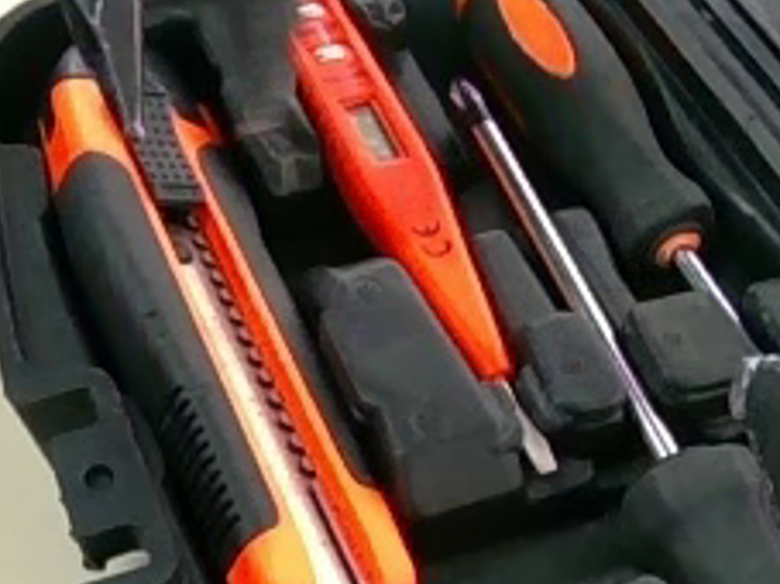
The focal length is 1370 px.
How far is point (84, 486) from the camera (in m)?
0.212
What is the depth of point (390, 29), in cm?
28.5
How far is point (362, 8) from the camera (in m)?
0.285
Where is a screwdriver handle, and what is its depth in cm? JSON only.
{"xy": [548, 60], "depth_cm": 27.0}
